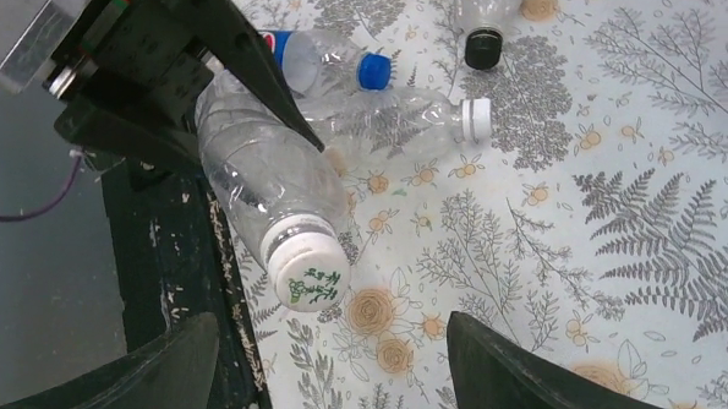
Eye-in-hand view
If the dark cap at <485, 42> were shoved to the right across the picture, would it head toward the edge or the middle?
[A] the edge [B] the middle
[A]
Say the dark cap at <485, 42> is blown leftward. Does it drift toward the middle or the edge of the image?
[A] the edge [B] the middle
[B]
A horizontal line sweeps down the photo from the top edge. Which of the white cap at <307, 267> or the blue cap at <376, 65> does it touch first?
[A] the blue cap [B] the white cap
[A]
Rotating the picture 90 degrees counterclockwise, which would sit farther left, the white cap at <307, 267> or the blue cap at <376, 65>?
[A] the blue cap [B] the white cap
[A]
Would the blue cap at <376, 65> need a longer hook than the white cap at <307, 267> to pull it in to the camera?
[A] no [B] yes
[B]
